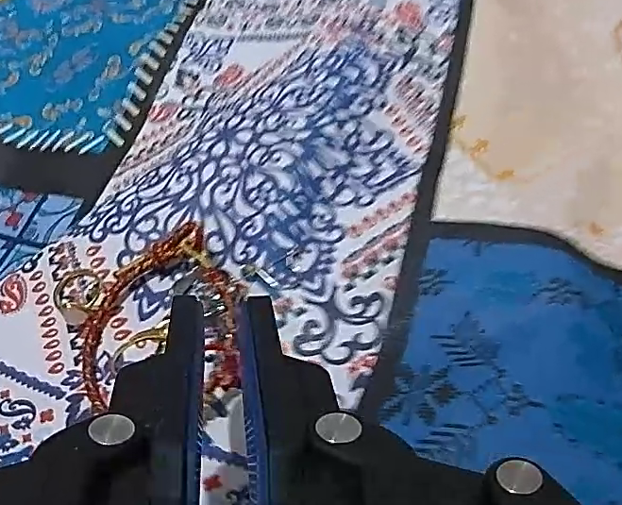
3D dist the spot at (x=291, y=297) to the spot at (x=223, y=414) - 1.6 inches.
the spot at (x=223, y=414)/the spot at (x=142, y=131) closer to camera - The spot at (x=223, y=414).
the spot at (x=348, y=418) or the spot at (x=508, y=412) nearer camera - The spot at (x=348, y=418).
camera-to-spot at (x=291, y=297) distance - 6.9 inches.
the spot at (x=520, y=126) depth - 8.3 inches.
